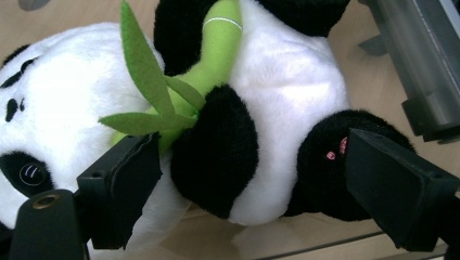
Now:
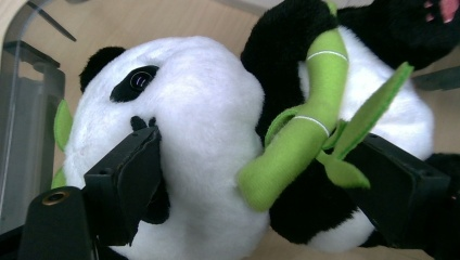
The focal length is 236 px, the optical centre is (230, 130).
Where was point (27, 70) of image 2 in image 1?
out of view
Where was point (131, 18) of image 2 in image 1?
[83, 19]
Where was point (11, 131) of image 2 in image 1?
out of view
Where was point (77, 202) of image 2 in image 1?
on the gripper
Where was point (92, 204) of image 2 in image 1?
on the gripper
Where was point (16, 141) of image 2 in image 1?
out of view
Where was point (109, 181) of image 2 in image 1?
on the gripper
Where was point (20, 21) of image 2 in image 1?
out of view
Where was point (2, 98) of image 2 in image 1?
out of view
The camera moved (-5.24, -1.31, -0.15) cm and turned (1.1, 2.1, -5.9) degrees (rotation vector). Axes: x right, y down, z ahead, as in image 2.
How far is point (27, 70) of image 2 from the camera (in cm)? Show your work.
Match in image 1: out of view, so can't triangulate
Depth ≈ 11.4 cm
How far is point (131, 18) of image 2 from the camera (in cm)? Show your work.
Match in image 1: (83, 19)
Lens distortion: small
Without the rotation = (83, 19) rotated by (-1.1, -2.1, 5.9) degrees = (84, 7)
Disparity in x = 84 - 131 = -47 px
Pixels from centre = 84 - 230 = -146 px
Depth = (focal length × move right - pixels from centre × move ahead) / disparity = (236 × (-5.24) - (-146) × (-0.15)) / (-47) = (-1236.64 - 21.9) / (-47) = -1258.54 / (-47) = 26.8 cm
